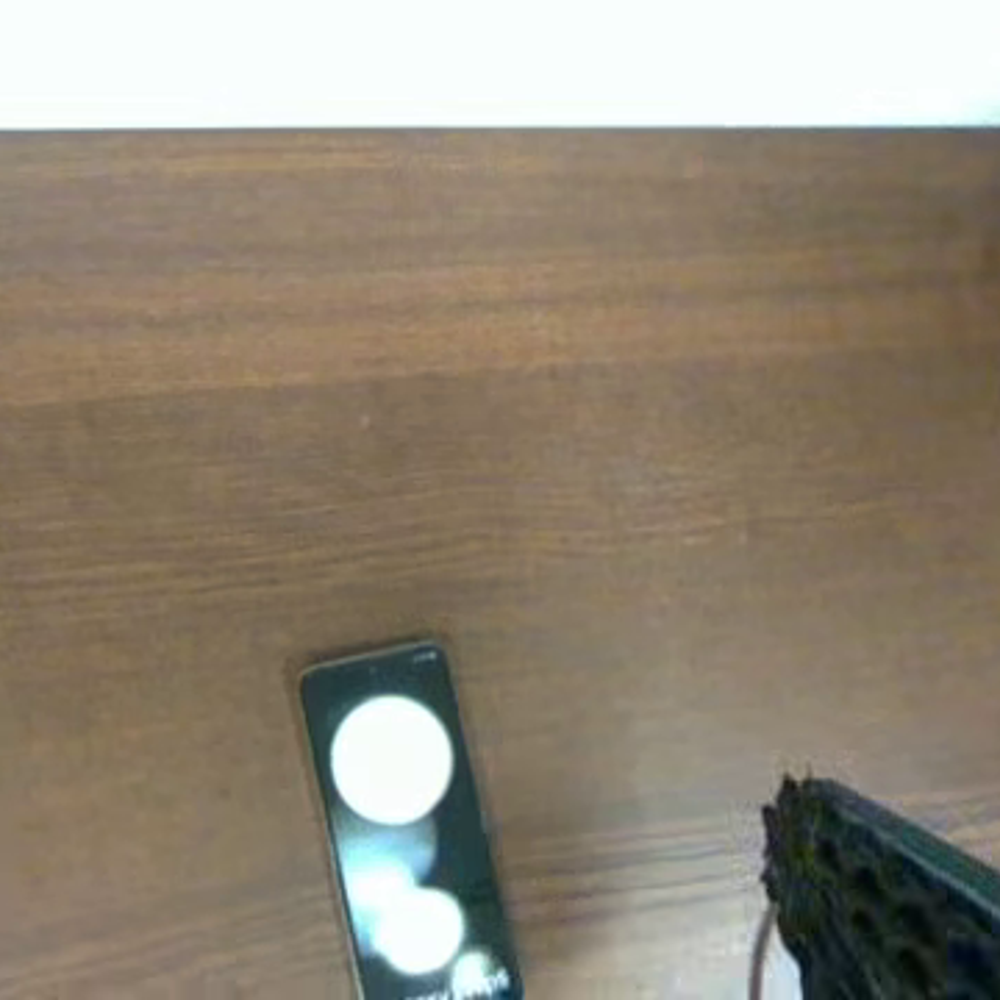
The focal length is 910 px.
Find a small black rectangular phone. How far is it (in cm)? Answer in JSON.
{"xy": [429, 931], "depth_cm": 39.9}
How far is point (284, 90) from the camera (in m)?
0.467
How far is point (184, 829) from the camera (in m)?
0.395
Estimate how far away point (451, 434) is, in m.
0.466
